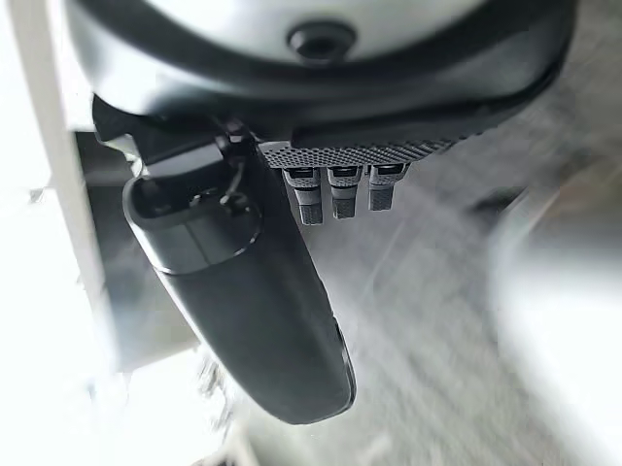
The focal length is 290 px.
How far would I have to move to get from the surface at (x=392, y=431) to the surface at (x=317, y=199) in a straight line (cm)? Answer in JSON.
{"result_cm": 112.4}
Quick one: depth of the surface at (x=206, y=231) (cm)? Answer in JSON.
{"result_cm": 5.9}
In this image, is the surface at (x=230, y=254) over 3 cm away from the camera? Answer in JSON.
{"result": true}
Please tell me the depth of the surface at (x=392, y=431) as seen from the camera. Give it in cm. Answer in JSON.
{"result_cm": 102.2}
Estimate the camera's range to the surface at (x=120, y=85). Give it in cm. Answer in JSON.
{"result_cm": 5.0}
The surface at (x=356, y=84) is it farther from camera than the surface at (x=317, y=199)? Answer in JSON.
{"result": false}
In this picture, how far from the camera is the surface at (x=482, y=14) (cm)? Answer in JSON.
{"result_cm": 4.0}
